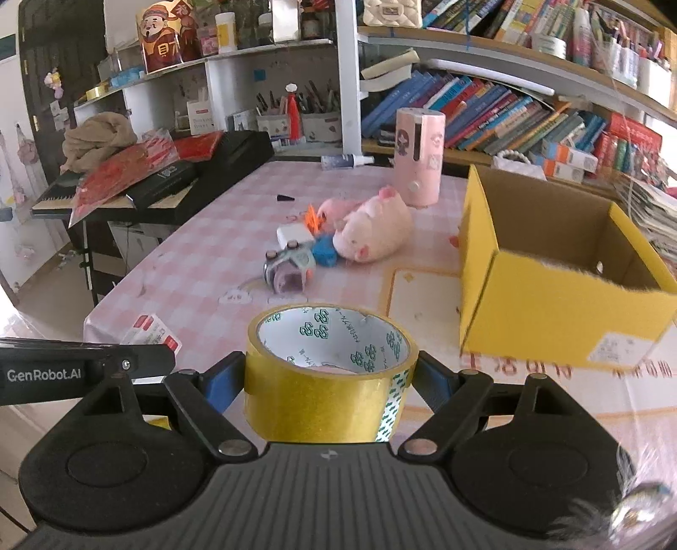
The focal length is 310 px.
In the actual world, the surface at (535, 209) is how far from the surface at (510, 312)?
I get 21.8 centimetres.
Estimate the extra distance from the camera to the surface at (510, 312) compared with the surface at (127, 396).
Depth difference is 17.3 centimetres.
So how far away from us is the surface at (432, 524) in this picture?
3.6 centimetres from the camera.
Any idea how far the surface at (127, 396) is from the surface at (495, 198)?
About 44.8 centimetres.
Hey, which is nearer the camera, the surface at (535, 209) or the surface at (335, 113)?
It looks like the surface at (535, 209) is nearer.
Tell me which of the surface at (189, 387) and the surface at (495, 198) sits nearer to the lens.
The surface at (189, 387), I think.
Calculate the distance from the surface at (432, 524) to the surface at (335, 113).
roughly 92.5 centimetres
